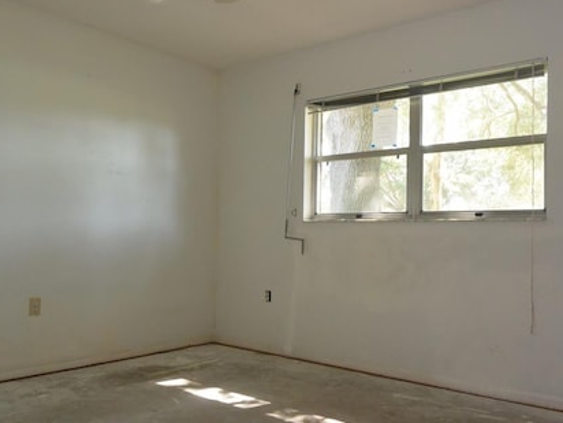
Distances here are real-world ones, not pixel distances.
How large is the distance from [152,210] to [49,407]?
70.3 inches

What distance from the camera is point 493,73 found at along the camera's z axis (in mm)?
3237

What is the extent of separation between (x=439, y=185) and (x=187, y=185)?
222 cm

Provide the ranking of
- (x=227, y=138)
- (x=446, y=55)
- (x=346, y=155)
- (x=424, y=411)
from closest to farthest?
(x=424, y=411)
(x=446, y=55)
(x=346, y=155)
(x=227, y=138)

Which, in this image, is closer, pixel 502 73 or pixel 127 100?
pixel 502 73

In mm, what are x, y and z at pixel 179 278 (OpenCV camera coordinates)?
(-851, 567, 4622)

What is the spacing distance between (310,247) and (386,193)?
747 mm

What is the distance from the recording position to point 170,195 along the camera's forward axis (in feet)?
15.0

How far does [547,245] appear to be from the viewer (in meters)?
2.94

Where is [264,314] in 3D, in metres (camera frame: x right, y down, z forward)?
(-0.13, 0.85, 4.44)

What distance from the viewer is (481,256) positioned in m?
3.19

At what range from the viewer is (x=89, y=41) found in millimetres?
4051

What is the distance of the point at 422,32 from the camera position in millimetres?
3544

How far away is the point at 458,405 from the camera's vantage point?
293cm

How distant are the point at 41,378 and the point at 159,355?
2.99 ft

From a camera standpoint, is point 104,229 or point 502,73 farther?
point 104,229

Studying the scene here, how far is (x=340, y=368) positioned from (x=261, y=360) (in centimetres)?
63

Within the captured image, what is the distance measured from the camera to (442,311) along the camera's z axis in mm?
3354

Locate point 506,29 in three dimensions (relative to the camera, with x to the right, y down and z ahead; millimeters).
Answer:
(1385, -1121, 3155)

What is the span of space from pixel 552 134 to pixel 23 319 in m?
3.53

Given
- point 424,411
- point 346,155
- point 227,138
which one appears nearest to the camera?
point 424,411

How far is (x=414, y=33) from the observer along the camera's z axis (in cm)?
359
